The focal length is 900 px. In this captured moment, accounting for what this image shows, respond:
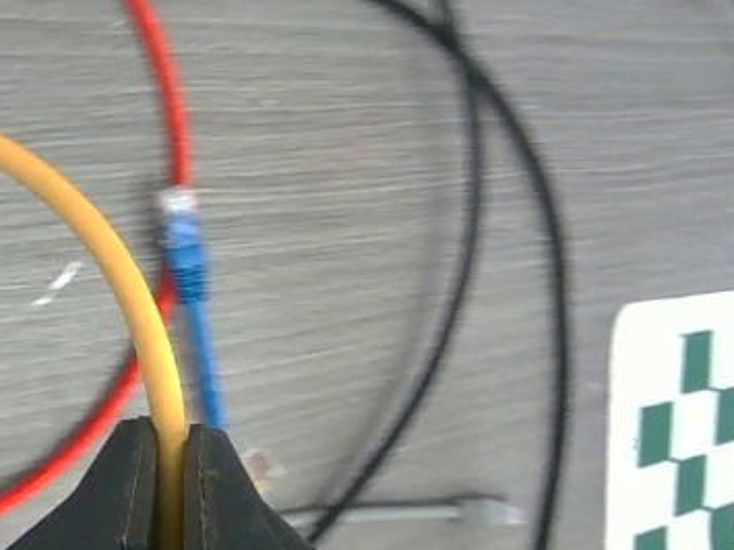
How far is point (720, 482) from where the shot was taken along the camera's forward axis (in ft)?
1.964

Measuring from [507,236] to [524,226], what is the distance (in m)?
0.013

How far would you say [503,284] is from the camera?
0.457m

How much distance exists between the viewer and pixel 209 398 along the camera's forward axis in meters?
0.339

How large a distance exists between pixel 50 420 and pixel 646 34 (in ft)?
1.238

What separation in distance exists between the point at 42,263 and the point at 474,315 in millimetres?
220

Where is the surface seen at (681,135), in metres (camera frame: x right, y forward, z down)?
(0.169, 0.545, -0.076)

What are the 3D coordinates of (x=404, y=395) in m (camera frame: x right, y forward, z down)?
(0.015, 0.417, 0.056)

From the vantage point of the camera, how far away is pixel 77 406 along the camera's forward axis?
0.309 m

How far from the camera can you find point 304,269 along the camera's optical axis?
376mm

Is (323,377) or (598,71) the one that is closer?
(323,377)

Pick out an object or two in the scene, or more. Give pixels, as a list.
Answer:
- yellow cable [100,251]

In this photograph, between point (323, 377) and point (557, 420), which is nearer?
point (323, 377)

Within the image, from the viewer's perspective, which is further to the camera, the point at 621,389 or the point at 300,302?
the point at 621,389

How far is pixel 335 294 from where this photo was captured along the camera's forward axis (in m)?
0.387

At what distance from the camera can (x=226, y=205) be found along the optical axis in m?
0.348

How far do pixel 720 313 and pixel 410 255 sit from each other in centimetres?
25.6

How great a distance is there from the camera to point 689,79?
0.546 metres
